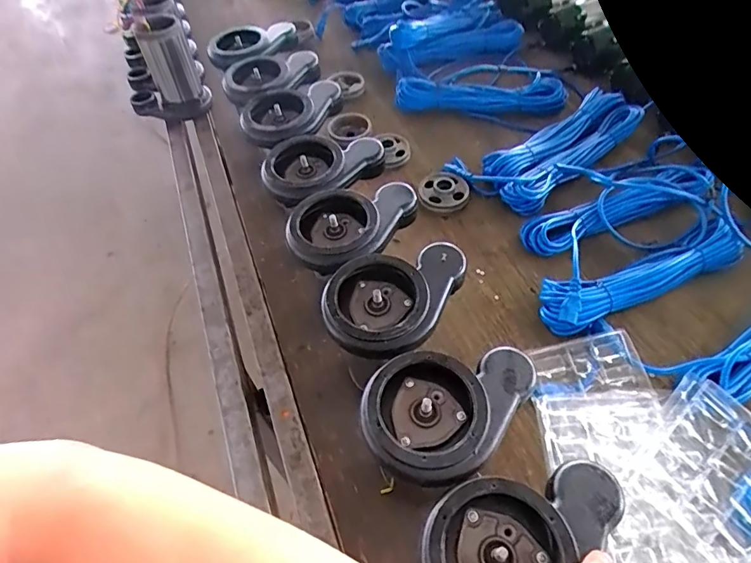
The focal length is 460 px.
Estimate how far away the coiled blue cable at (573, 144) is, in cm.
86.5
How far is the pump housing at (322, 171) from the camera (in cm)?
65.8
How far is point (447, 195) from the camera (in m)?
0.816
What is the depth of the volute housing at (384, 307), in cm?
51.5
